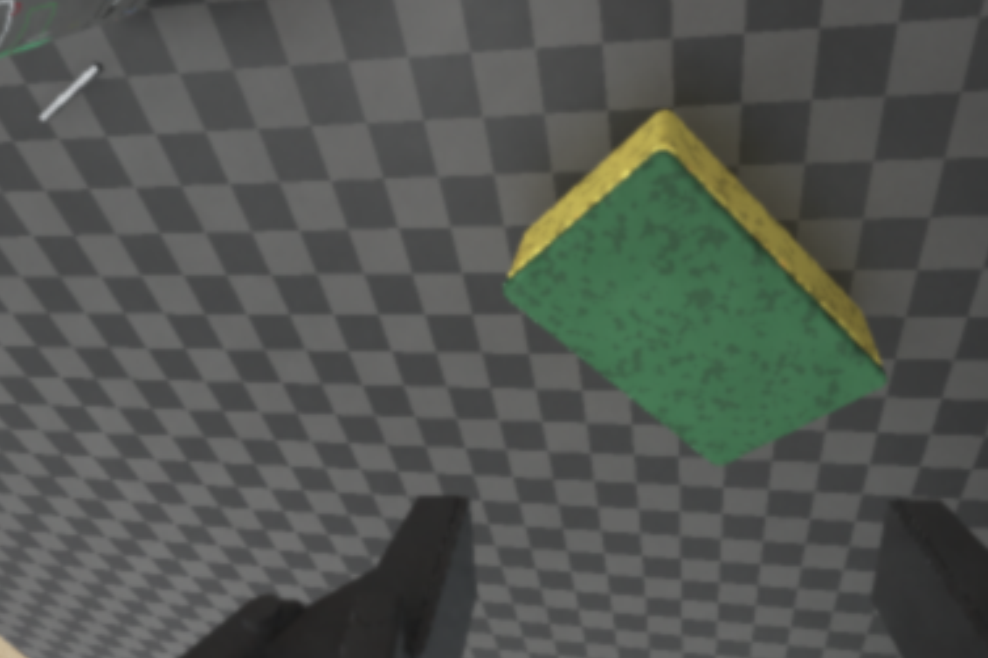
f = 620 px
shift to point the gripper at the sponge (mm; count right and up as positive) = (+14, +17)
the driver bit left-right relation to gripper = left
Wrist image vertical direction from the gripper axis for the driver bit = up
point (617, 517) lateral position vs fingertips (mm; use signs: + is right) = -2
